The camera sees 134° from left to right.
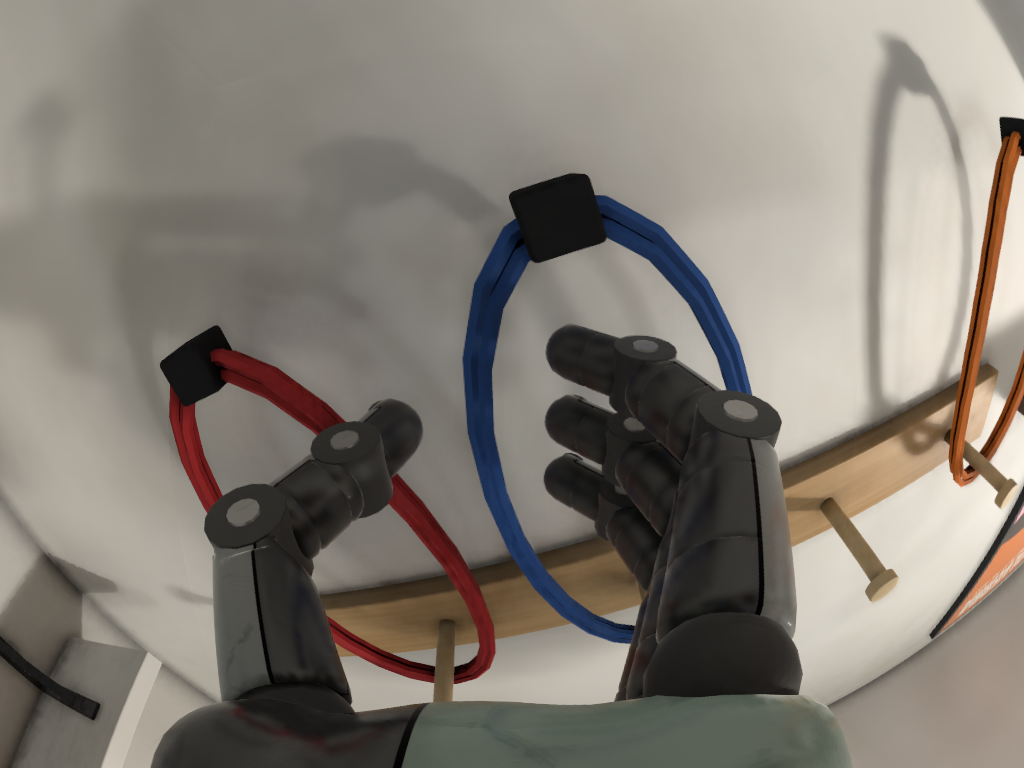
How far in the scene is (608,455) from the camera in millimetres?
116

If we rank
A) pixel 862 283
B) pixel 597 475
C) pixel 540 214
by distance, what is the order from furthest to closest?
pixel 862 283, pixel 597 475, pixel 540 214

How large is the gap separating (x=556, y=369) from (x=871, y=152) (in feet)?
0.672

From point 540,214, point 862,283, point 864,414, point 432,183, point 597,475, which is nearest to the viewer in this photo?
point 540,214

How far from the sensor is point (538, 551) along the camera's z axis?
0.255 m

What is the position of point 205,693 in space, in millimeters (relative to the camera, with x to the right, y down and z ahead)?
(-458, 463, 425)

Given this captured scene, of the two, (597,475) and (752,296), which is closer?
(597,475)

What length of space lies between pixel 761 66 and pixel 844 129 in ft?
0.181

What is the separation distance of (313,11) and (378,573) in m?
0.309

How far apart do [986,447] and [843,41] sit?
30.1 cm

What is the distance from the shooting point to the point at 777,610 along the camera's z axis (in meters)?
0.039

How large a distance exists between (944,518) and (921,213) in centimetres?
38.1

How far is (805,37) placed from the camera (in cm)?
12.2

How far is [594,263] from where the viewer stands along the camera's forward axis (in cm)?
17.5

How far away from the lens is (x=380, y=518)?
23.7cm

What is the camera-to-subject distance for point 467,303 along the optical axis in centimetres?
18.1

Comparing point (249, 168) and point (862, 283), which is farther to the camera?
point (862, 283)

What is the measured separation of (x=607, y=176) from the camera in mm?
158

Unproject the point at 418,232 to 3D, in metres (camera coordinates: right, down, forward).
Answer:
(-0.037, -0.061, 0.166)

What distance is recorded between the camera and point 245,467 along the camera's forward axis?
218 mm

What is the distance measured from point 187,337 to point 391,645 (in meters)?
0.255

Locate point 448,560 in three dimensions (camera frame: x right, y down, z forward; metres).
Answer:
(-0.027, 0.076, 0.176)

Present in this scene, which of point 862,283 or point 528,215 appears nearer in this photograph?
point 528,215
